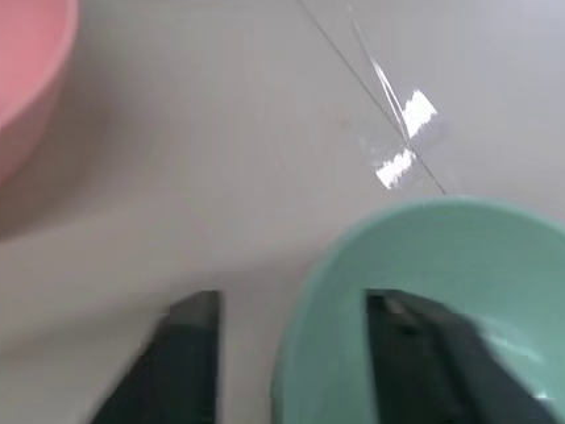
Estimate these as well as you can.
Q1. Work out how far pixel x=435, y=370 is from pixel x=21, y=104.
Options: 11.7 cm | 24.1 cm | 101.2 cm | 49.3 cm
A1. 11.7 cm

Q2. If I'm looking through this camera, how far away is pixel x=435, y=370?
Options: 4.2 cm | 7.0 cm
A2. 7.0 cm

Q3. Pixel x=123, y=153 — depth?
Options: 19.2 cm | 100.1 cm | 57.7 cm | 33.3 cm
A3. 19.2 cm

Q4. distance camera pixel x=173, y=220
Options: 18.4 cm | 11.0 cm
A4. 18.4 cm

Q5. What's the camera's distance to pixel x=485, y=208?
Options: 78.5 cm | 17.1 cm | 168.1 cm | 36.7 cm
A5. 17.1 cm

